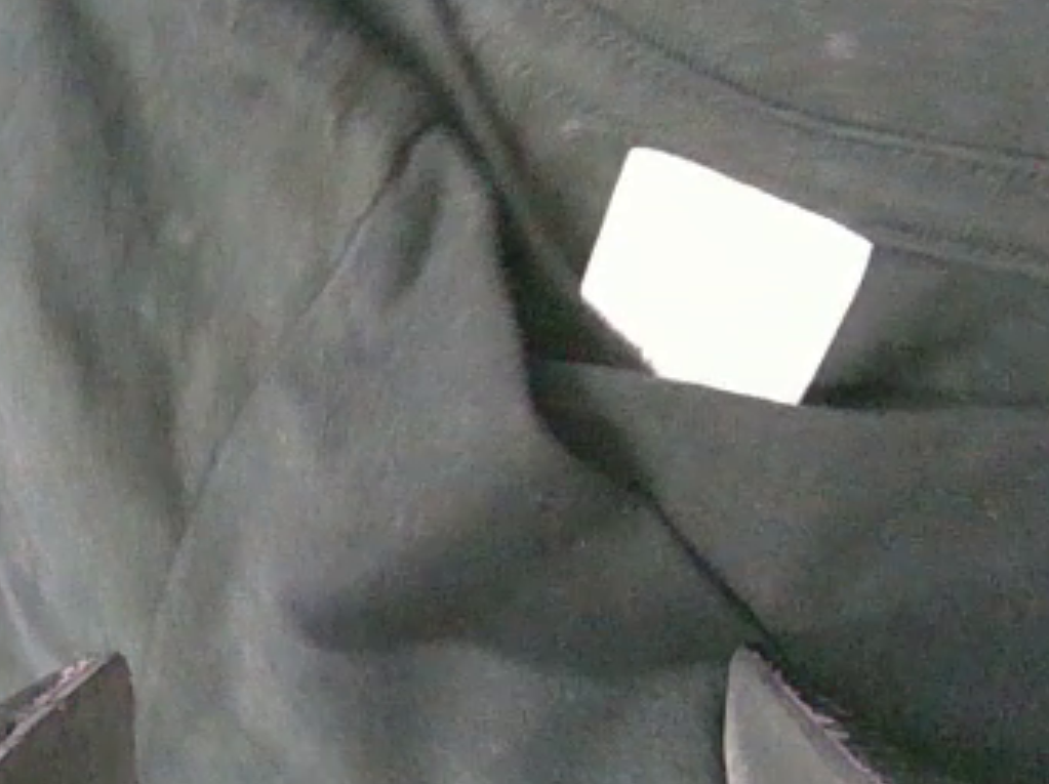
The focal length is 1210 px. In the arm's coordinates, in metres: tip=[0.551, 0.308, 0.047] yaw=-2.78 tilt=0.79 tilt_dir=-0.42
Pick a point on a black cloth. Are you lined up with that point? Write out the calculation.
Black cloth: pixel (281, 84)
Where the gripper would land if it went straight down: (473, 652)
Gap right in the picture ≈ -0.027 m
Gap up in the picture ≈ 0.069 m
Picture right, in the arm's axes = (cos(yaw), sin(yaw)) = (cos(-2.78), sin(-2.78)) = (-0.935, -0.354)
Picture up, in the arm's axes = (-sin(yaw), cos(yaw)) = (0.354, -0.935)
Move = gap right · picture right + gap up · picture up = -0.027 · (-0.935, -0.354) + 0.069 · (0.354, -0.935) = (0.050, -0.055) m
Goal = tip + move = (0.551, 0.308) + (0.050, -0.055) = (0.601, 0.253) m
Length of the move = √(0.050² + (-0.055)²) = 0.074 m
Lined up (within 0.02 m)? 0.074 ≥ 0.02, so no
